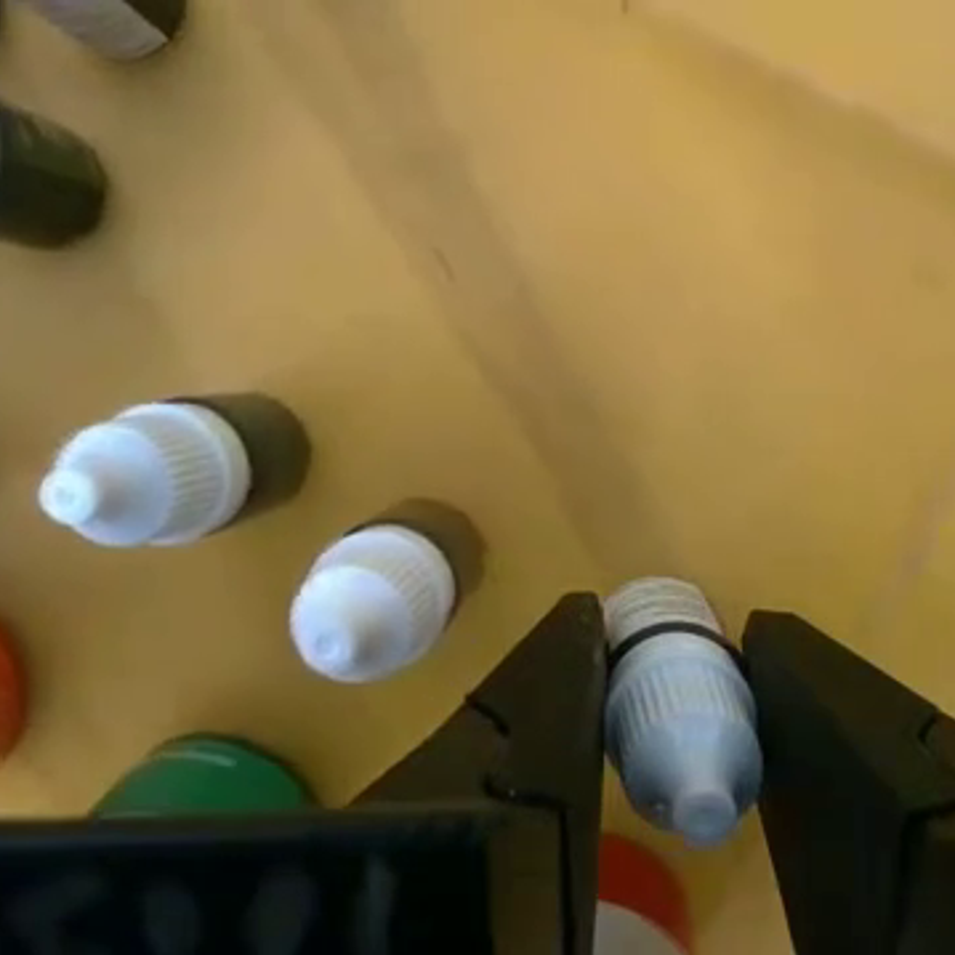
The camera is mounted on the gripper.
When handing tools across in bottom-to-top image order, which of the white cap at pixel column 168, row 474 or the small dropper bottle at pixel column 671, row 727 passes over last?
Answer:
the white cap
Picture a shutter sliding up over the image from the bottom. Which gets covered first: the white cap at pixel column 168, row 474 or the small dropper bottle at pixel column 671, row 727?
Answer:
the small dropper bottle
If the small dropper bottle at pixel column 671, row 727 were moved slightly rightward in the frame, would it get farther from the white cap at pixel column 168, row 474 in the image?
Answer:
yes
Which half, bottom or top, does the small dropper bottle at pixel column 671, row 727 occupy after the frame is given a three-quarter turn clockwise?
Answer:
top
